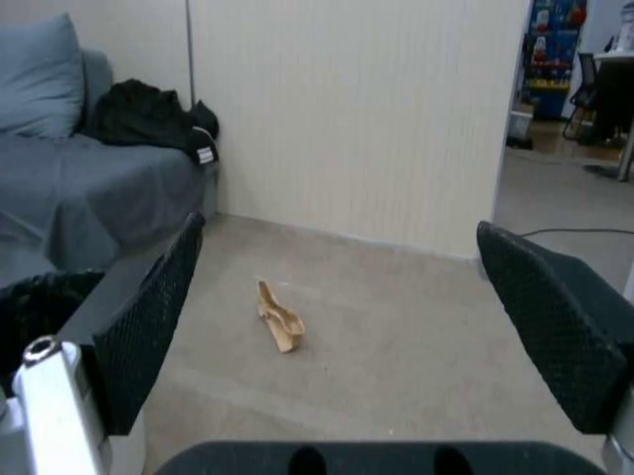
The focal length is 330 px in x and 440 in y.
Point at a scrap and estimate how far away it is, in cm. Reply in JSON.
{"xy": [281, 325], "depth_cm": 88.2}
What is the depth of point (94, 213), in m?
0.858
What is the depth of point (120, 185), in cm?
94.7
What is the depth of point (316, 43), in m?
1.289
